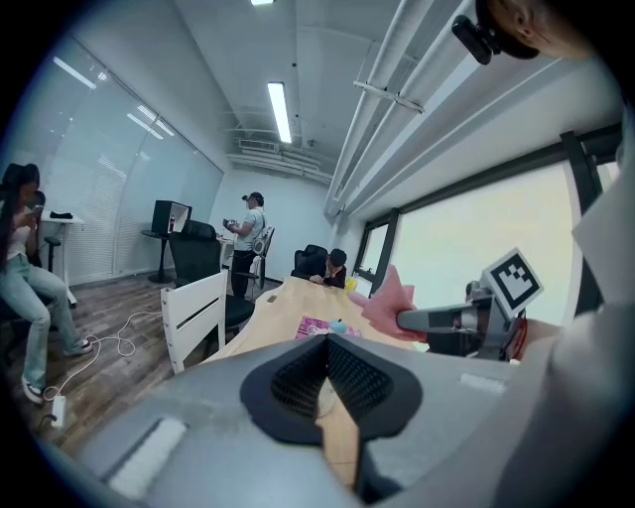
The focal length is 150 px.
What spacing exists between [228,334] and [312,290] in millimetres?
1012

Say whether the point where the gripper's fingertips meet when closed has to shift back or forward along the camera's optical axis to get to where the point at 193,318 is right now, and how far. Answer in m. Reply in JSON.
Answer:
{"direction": "forward", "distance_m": 0.270}

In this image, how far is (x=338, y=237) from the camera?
10.176 ft

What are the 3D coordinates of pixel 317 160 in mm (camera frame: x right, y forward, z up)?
(-59, 3015, 2204)

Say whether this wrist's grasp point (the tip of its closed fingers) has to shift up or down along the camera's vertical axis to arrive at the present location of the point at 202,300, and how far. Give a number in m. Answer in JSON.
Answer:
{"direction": "down", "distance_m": 0.093}

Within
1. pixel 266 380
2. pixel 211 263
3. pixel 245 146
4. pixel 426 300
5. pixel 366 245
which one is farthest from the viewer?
pixel 245 146

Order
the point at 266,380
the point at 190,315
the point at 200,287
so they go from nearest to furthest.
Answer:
the point at 266,380
the point at 190,315
the point at 200,287

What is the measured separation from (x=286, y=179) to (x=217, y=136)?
1886mm

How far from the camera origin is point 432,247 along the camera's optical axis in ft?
3.400

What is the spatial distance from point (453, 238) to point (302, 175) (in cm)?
327.1

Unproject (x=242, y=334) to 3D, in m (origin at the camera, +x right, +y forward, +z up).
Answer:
(-0.234, 0.390, -0.231)

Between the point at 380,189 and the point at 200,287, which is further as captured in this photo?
the point at 380,189

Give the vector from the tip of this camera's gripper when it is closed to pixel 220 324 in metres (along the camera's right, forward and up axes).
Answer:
(-0.482, 0.489, -0.266)

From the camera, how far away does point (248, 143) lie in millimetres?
2732

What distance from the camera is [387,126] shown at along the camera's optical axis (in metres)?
0.781

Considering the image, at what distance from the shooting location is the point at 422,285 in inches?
41.74

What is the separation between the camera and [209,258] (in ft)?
3.950

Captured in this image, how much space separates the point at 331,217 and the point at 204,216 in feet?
10.122

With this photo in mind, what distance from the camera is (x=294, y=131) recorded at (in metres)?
2.455

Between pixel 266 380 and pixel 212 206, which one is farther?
pixel 212 206

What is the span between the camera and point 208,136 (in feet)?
6.837

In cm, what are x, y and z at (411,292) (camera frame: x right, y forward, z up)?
(14.7, 21.8, -5.6)

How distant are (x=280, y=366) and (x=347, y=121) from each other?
9.838 feet

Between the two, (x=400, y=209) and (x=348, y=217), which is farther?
(x=348, y=217)

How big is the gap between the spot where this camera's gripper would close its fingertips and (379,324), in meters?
0.140

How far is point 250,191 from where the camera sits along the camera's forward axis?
3.390 meters

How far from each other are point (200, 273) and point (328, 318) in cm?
117.7
